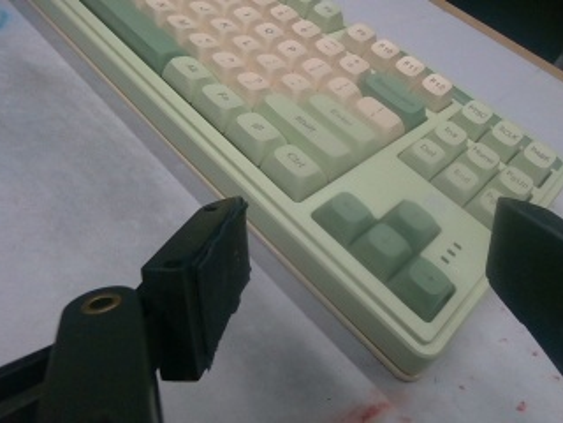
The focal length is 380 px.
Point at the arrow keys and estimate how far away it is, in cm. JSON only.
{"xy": [384, 247], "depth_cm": 13.6}
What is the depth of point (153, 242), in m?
0.145
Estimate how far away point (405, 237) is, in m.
0.146
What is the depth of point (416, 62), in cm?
21.5
